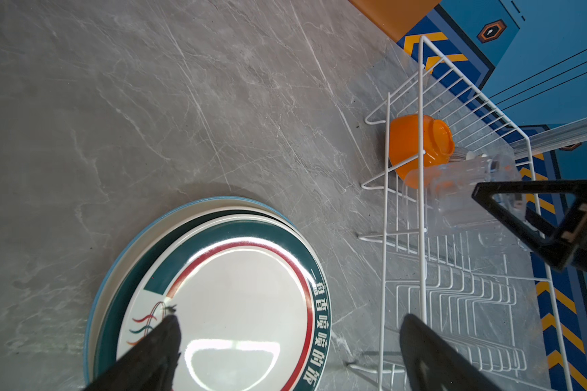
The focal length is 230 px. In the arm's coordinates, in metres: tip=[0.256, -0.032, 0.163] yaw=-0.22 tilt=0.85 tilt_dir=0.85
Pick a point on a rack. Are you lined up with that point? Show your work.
Rack: pixel (449, 291)
Spot straight below the gripper: (218, 293)
Offset right in the image ≈ 0.412 m
Offset up in the image ≈ -0.025 m
Image right, in the arm's axes = (cos(yaw), sin(yaw)) = (cos(-0.22), sin(-0.22)) = (0.976, -0.218)
Image up, in the arm's axes = (-sin(yaw), cos(yaw)) = (0.218, 0.976)
Move = offset right × image right + offset up × image up = 0.412 × (0.976, -0.218) + (-0.025) × (0.218, 0.976) = (0.397, -0.114) m
Goal = tip + move = (0.256, -0.032) + (0.397, -0.114) = (0.653, -0.146) m
Distance to move = √(0.397² + (-0.114)²) = 0.413 m
Lined up (within 0.02 m)? 0.413 ≥ 0.02, so no
